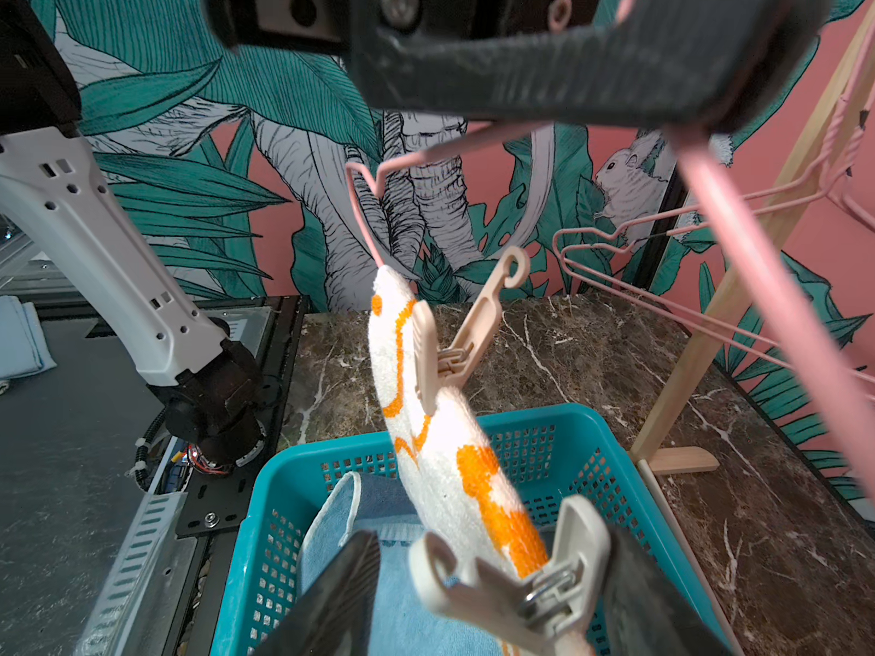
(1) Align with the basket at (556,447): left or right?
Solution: right
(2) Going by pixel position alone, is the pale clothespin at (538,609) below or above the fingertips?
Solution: Below.
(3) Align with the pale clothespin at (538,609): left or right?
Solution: right
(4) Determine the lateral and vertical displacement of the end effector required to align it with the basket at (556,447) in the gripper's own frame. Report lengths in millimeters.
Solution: 82 right; 211 down
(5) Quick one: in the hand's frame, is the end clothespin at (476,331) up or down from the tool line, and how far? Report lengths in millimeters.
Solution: 21 up
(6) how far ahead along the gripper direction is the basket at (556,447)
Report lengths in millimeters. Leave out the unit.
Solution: 269
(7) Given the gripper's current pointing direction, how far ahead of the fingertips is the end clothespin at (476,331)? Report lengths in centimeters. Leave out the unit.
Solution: 7.7
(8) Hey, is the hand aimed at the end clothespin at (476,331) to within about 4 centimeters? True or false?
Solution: True.
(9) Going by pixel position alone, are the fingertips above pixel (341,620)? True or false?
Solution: True.
